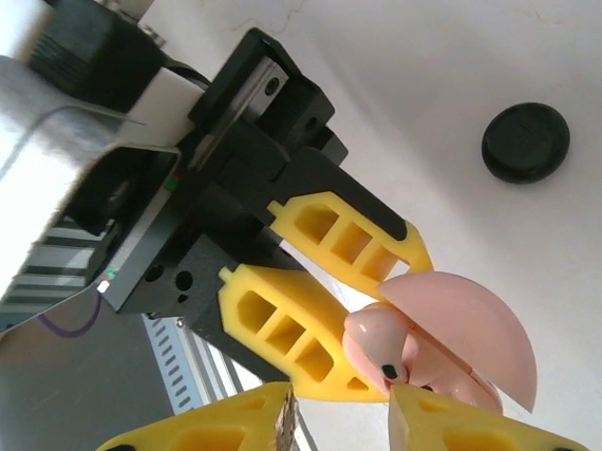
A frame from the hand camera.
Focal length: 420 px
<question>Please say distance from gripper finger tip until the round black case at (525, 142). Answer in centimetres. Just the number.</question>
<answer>21.1</answer>
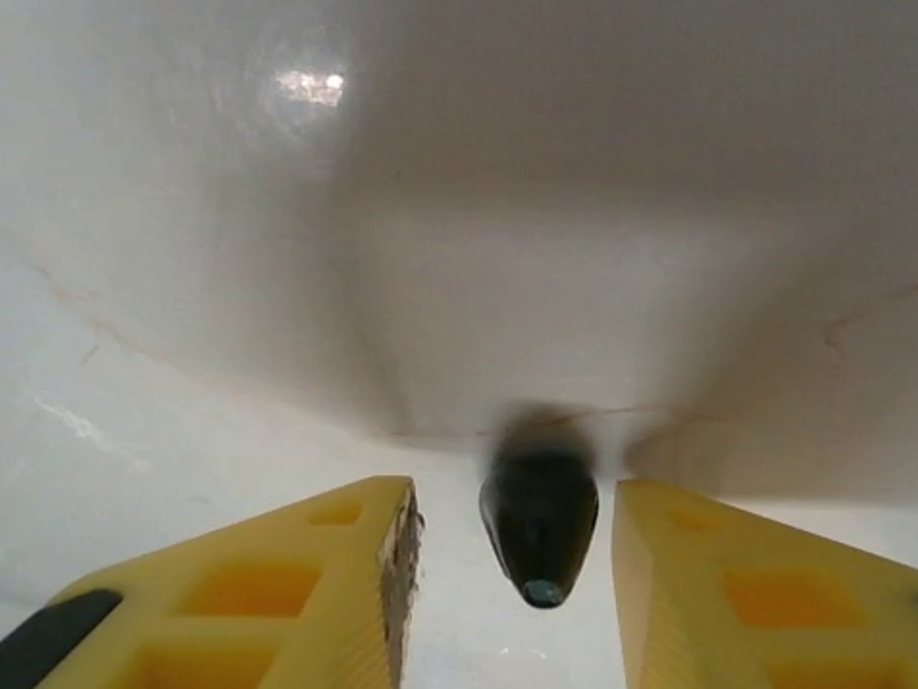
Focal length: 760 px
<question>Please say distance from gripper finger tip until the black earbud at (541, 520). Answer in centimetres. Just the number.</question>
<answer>0.7</answer>
